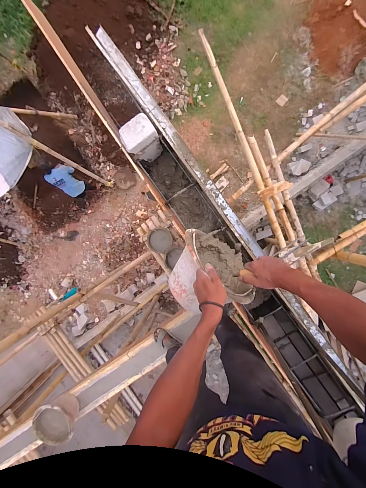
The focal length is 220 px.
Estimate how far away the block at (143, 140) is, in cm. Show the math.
Endpoints: (128, 121), (155, 159)
True size ≈ 16.5 cm
Apparent size = √((155 - 128)² + (159 - 121)²) = 47 px
Distance = focal length · true size / apparent size = 220 · 16.5 / 47 = 77.2 cm
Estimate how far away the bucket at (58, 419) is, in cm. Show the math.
Endpoints: (60, 395), (60, 444)
True size ≈ 30.5 cm
Apparent size = 444 - 395 = 49 px
Distance = focal length · true size / apparent size = 220 · 30.5 / 49 = 136.9 cm
